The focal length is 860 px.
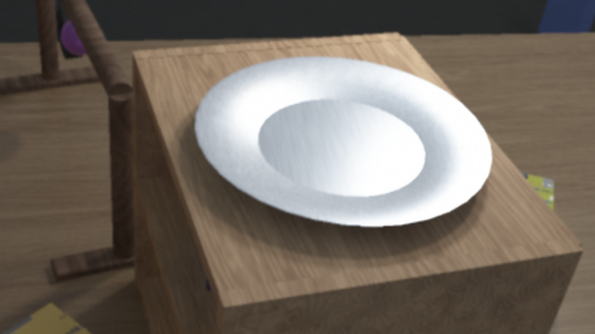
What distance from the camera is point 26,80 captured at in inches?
48.66

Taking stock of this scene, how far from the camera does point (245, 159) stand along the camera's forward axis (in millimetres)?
650

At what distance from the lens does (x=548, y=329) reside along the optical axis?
26.31 inches

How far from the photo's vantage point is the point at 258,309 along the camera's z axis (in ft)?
1.802

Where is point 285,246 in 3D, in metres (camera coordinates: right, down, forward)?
(-0.008, 0.055, 0.591)

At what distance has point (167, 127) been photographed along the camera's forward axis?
2.271 feet

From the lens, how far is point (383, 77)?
764mm

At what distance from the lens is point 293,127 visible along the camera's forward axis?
70.4cm

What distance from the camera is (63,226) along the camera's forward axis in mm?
1010

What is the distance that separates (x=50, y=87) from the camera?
1245 millimetres
